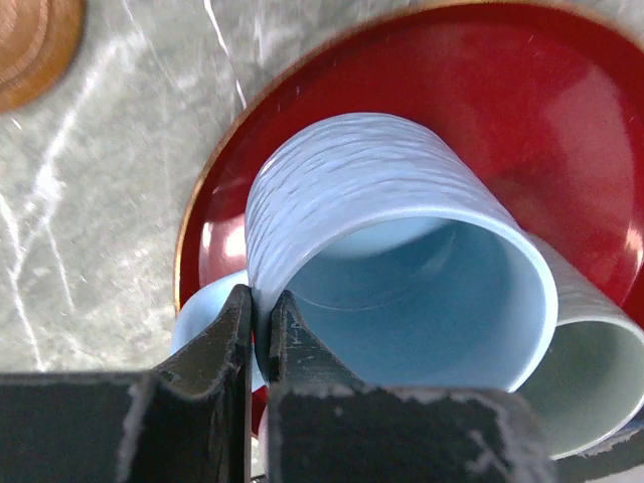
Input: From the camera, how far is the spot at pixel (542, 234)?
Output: 275 mm
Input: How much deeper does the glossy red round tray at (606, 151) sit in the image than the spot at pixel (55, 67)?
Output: 69 mm
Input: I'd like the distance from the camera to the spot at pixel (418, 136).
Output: 158 mm
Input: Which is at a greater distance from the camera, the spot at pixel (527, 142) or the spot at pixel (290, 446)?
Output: the spot at pixel (527, 142)
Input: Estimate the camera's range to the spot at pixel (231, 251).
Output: 246 mm
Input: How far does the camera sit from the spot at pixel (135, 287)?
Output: 251 mm
